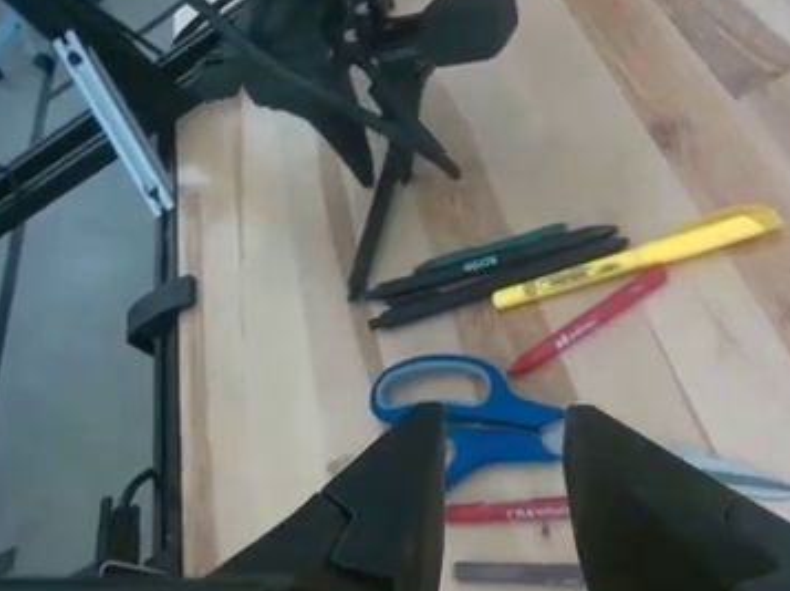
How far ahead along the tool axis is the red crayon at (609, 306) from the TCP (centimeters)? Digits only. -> 22.2
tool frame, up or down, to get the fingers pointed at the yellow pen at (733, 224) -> down
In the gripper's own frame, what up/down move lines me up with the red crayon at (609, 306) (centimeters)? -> 6.3 down
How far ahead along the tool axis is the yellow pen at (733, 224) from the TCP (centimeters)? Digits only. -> 22.0
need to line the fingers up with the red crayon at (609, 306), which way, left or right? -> right
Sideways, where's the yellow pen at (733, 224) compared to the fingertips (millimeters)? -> 122 to the right
